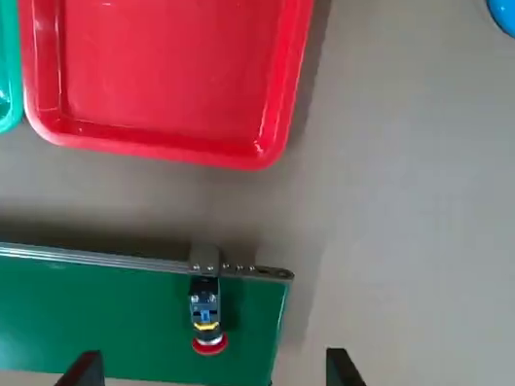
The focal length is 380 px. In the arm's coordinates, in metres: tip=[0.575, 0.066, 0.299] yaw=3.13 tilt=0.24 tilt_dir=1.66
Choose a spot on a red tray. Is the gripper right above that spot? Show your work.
Red tray: pixel (180, 72)
Spot straight below the gripper: (225, 178)
Offset right in the image ≈ -0.043 m
Offset up in the image ≈ 0.115 m
Image right, in the arm's axes = (cos(yaw), sin(yaw)) = (cos(3.13), sin(3.13)) = (-1.000, 0.012)
Image up, in the arm's axes = (-sin(yaw), cos(yaw)) = (-0.012, -1.000)
Move = offset right * image right + offset up * image up = -0.043 * (-1.000, 0.012) + 0.115 * (-0.012, -1.000) = (0.042, -0.116) m
Goal = tip + move = (0.575, 0.066) + (0.042, -0.116) = (0.617, -0.050) m
Length of the move = sqrt(0.042^2 + (-0.116)^2) = 0.123 m
Lined up (within 0.02 m)? 0.123 >= 0.02, so no
